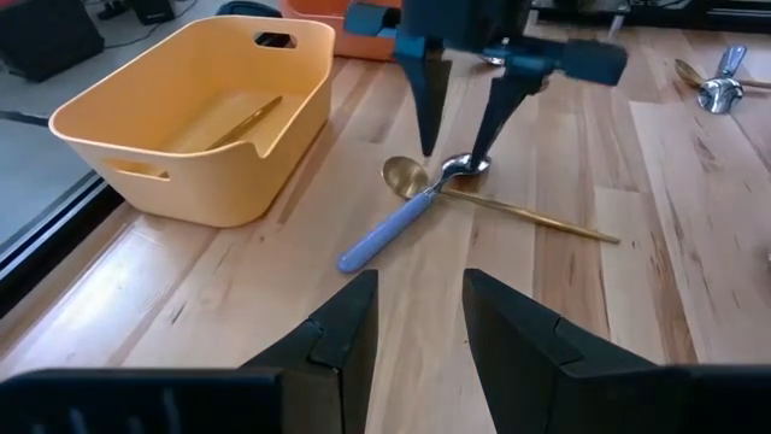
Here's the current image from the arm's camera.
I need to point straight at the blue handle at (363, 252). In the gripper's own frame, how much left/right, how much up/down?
The gripper should go 1.1 inches to the left and 2.1 inches down.
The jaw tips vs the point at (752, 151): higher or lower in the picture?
In the picture, the jaw tips appear lower than the point at (752, 151).
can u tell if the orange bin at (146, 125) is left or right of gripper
Left for the orange bin at (146, 125).
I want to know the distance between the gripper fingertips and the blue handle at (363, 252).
About 6.1 inches.
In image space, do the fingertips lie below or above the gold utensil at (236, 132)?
In the photo, the fingertips are below the gold utensil at (236, 132).
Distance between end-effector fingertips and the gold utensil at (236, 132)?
Approximately 12.2 inches.
